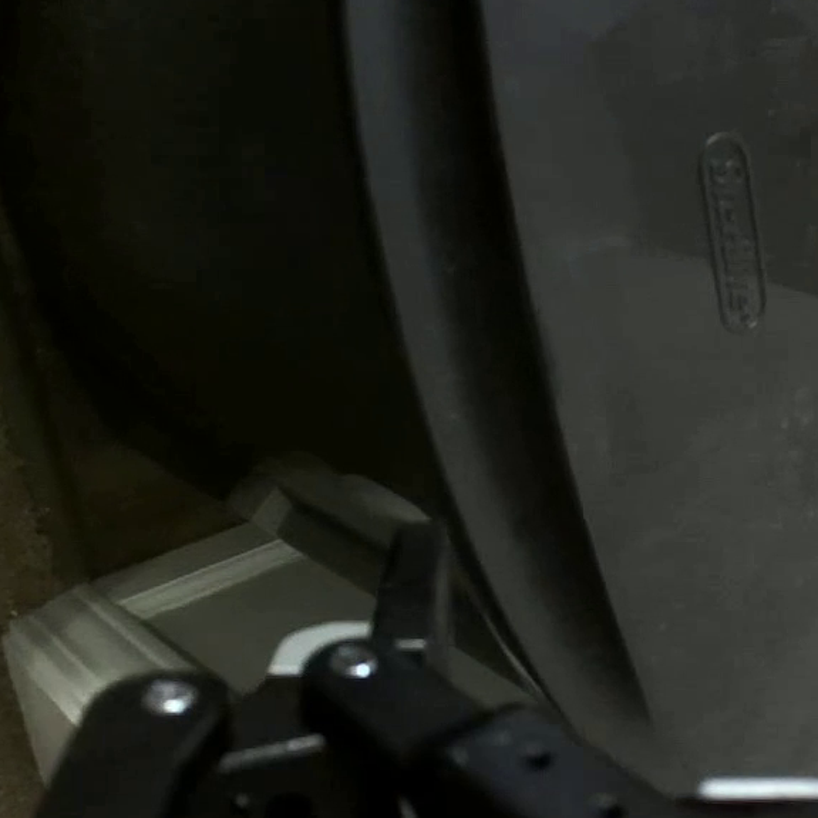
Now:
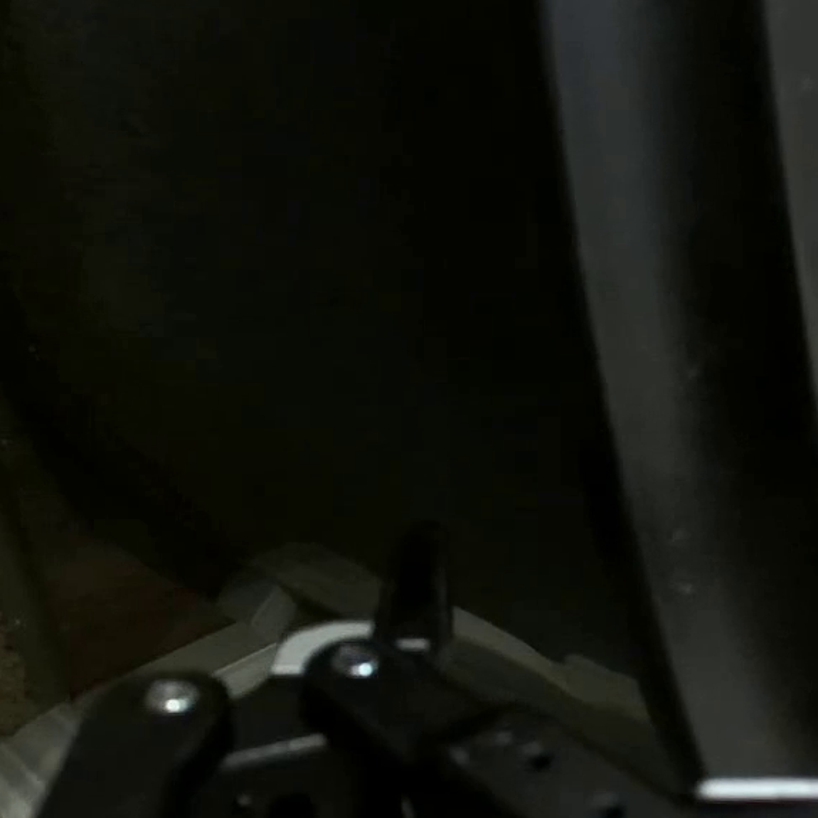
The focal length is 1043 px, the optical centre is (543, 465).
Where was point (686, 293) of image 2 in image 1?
[437, 216]
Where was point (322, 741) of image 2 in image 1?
on the gripper
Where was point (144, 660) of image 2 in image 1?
[161, 551]
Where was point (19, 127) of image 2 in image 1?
[56, 74]
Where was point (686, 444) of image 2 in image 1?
[441, 316]
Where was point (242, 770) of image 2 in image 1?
on the gripper
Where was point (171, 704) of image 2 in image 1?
on the gripper
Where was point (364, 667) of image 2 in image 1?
on the gripper
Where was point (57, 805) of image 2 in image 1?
on the gripper
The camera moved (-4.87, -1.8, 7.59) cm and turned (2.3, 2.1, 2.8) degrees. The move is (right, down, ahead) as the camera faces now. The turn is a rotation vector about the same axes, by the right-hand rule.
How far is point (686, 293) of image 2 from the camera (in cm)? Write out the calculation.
In image 1: (437, 216)
Lens distortion: small
Without the rotation = (437, 216) rotated by (-2.3, -2.1, -2.8) degrees = (388, 265)
Disparity in x = 388 − 686 = -298 px
Pixels from centre = 388 − 543 = -155 px
Depth = (focal length × move right − pixels from centre × move ahead) ÷ disparity = (1043 × (-4.87) − (-155) × 7.59) ÷ (-298) = (-5079.41 − (-1176.45)) ÷ (-298) = -3902.96 ÷ (-298) = 13.1 cm
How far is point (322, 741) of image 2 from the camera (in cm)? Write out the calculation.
In image 1: it moves with the camera, so can't triangulate
Depth by eye ≈ 10.9 cm
